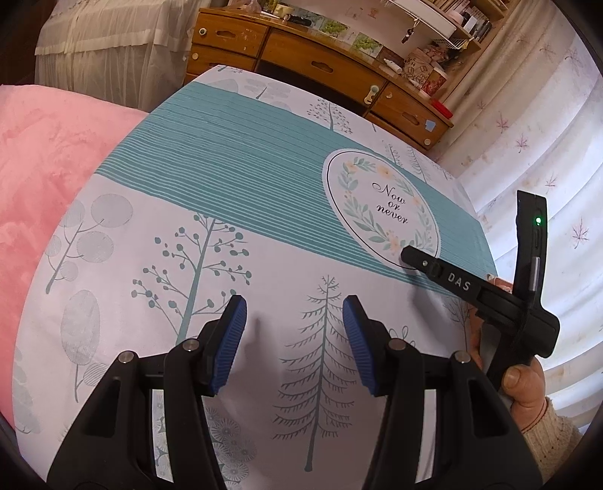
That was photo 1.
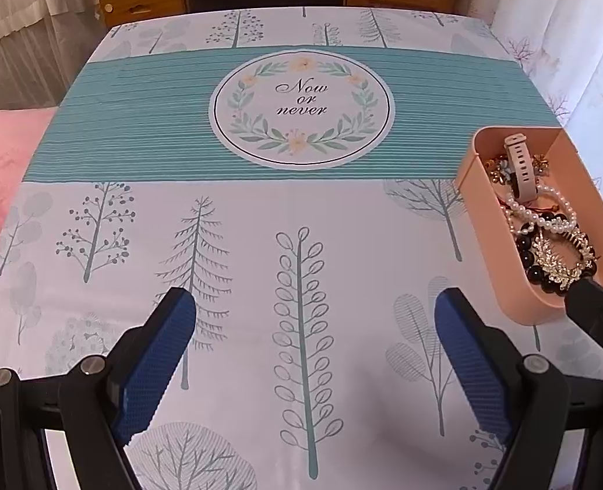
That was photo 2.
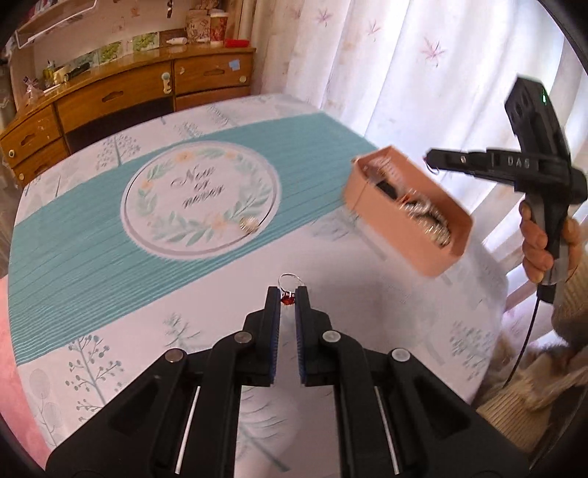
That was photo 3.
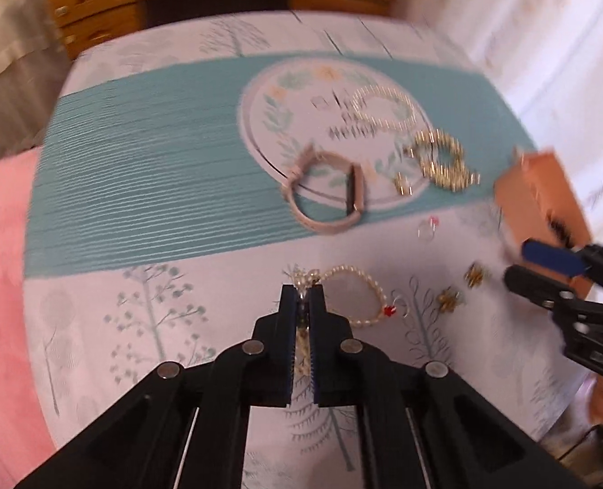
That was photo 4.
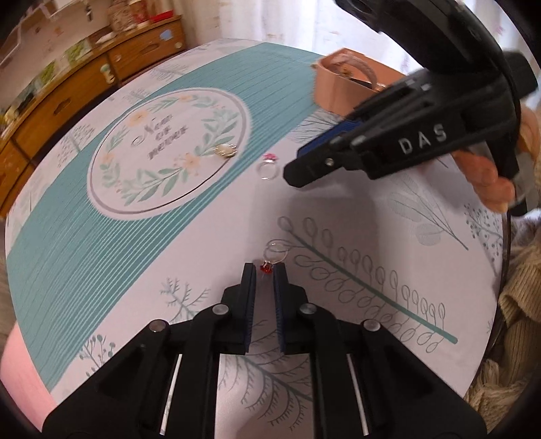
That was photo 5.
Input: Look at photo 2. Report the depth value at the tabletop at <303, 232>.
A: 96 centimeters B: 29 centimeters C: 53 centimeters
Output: B
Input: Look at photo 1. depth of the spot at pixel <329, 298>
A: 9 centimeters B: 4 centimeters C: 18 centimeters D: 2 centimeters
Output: C
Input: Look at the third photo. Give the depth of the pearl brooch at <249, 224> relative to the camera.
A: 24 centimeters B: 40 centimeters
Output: A
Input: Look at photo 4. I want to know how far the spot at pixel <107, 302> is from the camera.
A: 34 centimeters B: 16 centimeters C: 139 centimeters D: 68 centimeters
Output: B
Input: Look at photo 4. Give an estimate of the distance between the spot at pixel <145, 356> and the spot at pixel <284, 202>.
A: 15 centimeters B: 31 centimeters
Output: A
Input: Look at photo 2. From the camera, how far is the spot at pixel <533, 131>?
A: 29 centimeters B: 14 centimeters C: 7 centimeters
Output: A
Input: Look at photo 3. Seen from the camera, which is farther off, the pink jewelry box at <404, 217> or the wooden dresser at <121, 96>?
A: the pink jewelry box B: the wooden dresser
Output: B
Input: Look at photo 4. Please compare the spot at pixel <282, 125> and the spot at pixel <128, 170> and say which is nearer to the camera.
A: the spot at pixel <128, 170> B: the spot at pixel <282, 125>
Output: A
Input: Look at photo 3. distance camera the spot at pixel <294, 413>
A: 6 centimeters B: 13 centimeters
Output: B
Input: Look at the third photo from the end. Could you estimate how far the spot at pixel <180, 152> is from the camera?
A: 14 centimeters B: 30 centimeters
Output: B
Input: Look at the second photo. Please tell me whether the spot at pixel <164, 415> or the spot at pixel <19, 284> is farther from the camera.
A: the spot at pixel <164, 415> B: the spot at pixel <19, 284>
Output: B
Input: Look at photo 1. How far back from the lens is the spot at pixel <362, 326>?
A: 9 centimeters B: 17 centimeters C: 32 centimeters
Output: A
